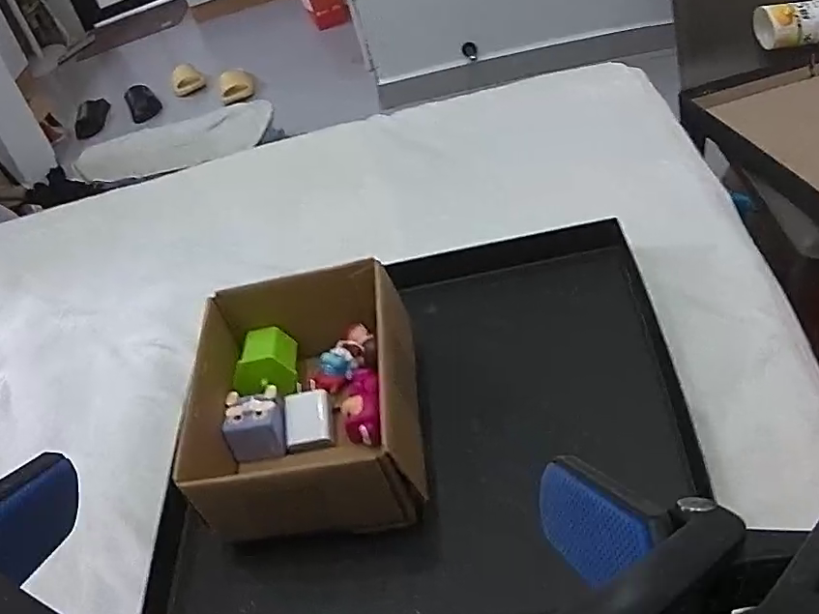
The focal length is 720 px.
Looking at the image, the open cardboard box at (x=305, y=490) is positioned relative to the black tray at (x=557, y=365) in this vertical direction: down.
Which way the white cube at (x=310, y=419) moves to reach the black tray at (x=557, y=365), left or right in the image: right.
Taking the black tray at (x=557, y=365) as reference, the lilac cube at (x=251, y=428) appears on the left side in the photo.
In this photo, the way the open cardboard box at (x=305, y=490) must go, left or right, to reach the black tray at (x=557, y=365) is right.
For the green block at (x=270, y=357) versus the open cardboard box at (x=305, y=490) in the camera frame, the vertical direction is up.
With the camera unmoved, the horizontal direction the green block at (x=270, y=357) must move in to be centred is right.
